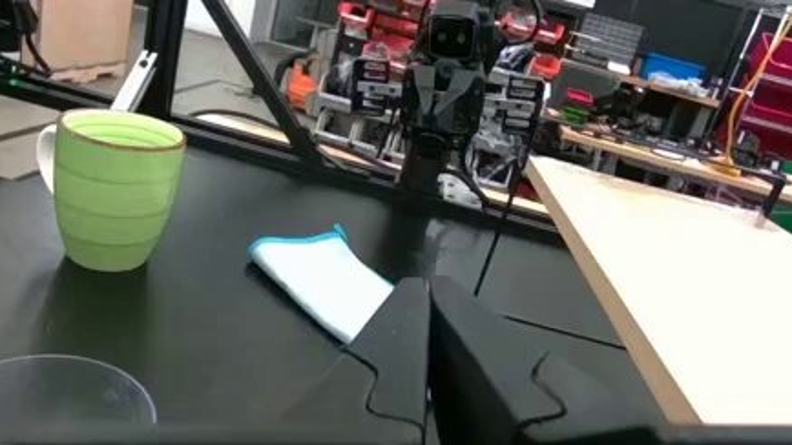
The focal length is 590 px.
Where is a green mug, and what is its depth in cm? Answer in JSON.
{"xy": [110, 152], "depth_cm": 40.6}
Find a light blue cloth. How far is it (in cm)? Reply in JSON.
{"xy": [323, 278], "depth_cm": 50.4}
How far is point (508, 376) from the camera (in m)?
0.065
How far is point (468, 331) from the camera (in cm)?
7.8
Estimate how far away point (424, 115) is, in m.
0.590
